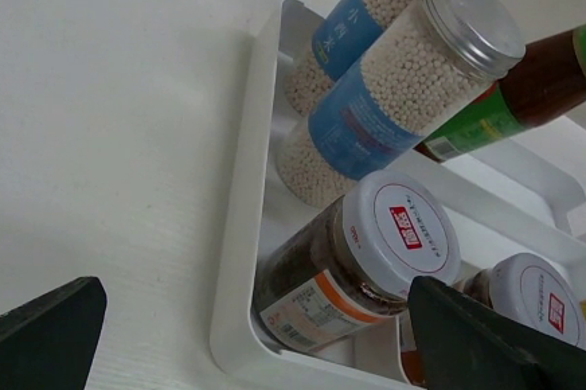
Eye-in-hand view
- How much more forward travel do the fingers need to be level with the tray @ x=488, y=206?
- 20.5 cm
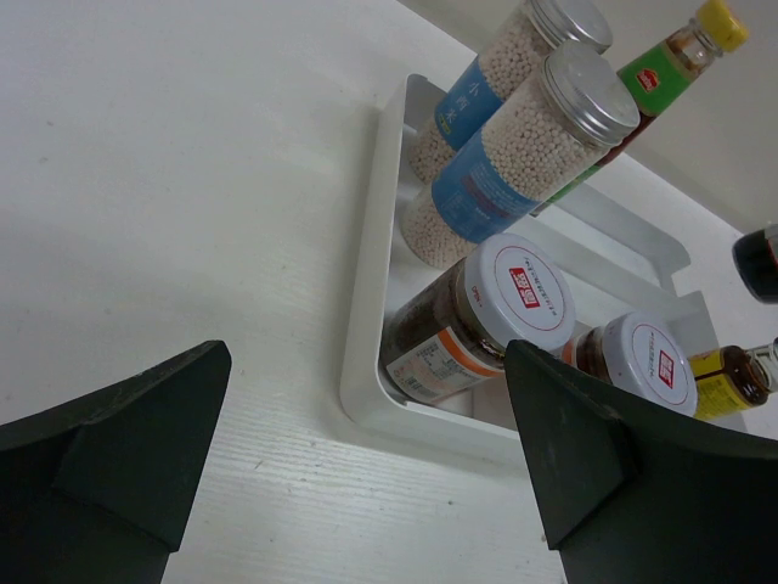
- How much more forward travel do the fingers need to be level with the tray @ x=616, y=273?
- 20.0 cm
